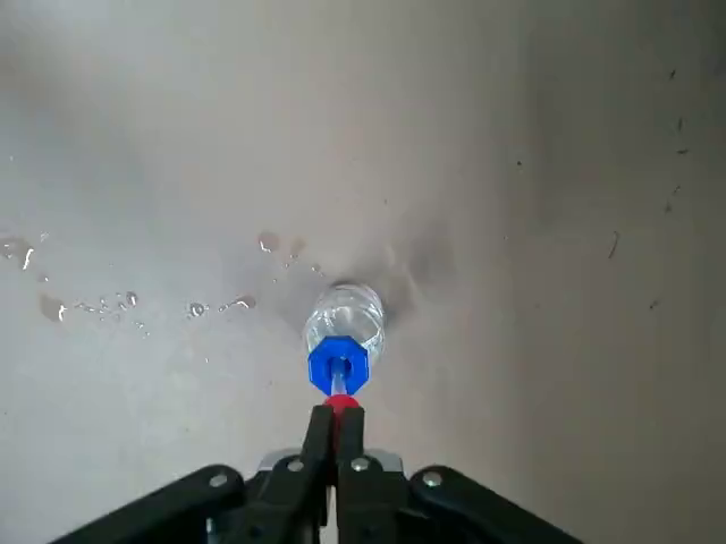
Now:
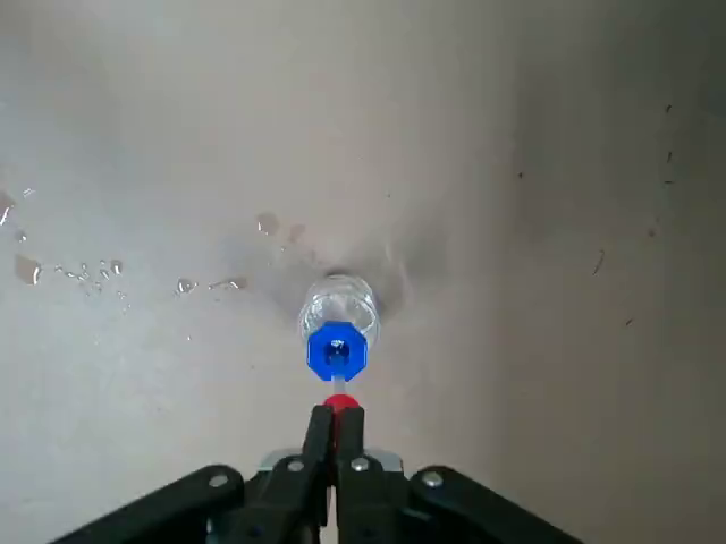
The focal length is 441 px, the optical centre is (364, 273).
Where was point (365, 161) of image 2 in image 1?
[358, 168]
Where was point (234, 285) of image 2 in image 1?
[244, 304]
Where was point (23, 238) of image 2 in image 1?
[45, 279]
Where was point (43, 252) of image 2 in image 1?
[64, 290]
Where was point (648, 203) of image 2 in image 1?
[661, 177]
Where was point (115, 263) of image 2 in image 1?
[130, 295]
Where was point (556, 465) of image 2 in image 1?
[590, 459]
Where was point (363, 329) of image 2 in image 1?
[366, 341]
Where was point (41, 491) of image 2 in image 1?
[88, 514]
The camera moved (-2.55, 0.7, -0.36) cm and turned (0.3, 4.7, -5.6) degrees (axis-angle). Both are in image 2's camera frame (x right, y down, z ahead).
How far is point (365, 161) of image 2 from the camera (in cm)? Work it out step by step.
Same point in image 1: (358, 168)
Lens distortion: small
With the camera's turn undone = (358, 168) rotated by (-0.3, -4.7, 5.6) degrees = (332, 168)
Shift in x = 332 − 365 = -33 px
Pixels from centre = 332 − 364 = -32 px
Depth = (focal length × move right − pixels from centre × move ahead) / shift = (441 × (-2.55) − (-32) × (-0.36)) / (-33) = (-1124.55 − 11.52) / (-33) = -1136.07 / (-33) = 34.4 cm
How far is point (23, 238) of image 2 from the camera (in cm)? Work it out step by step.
Same point in image 1: (45, 279)
Lens distortion: small
With the camera's turn undone = (45, 279) rotated by (-0.3, -4.7, 5.6) degrees = (-13, 247)
Shift in x = -13 − 23 = -36 px
Pixels from centre = -13 − 364 = -377 px
Depth = (focal length × move right − pixels from centre × move ahead) / shift = (441 × (-2.55) − (-377) × (-0.36)) / (-36) = (-1124.55 − 135.72) / (-36) = -1260.27 / (-36) = 35.0 cm
